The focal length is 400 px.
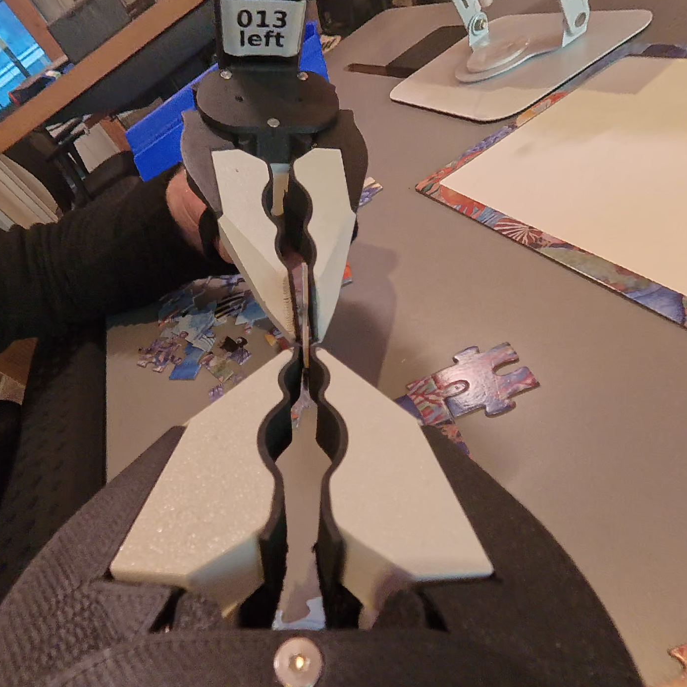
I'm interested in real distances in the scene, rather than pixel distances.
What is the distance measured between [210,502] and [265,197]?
157 millimetres

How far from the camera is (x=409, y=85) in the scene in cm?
55.3

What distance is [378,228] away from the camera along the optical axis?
379mm

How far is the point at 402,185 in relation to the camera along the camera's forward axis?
0.411m

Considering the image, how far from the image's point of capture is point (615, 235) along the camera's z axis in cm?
27.0

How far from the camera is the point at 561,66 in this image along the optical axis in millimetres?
426

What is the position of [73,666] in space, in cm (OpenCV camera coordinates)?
(-3.5, 4.2, 4.4)

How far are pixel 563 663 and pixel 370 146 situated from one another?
51.8cm

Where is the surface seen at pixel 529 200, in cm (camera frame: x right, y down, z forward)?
(13.3, -10.1, 32.2)

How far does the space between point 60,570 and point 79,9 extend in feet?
3.109

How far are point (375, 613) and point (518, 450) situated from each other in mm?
154

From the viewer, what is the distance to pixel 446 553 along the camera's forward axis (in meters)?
0.065

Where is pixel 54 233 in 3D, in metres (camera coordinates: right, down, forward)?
(-0.306, -0.113, 0.406)

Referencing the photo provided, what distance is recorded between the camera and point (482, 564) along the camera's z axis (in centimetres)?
6.4

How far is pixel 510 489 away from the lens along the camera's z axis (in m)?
0.190

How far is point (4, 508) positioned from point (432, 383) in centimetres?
35.2

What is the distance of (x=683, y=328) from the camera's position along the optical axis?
215mm

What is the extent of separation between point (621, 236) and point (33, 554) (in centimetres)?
43.6
